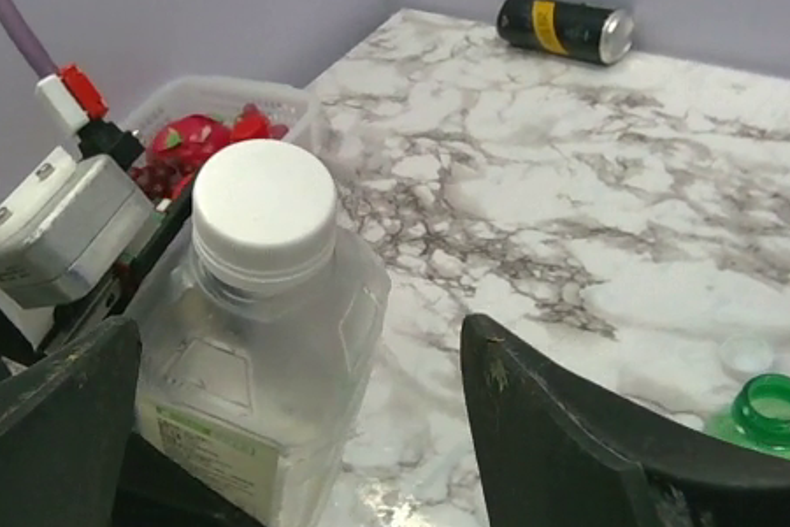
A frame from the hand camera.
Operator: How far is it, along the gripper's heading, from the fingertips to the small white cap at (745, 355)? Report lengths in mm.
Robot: 159 millimetres
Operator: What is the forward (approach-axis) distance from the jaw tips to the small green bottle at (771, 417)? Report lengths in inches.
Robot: 2.0 inches
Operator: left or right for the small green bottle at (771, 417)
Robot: Right
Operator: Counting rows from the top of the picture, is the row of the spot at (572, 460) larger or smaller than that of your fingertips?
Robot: Larger
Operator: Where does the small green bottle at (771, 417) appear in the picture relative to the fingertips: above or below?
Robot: Below
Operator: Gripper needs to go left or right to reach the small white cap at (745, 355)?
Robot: Right
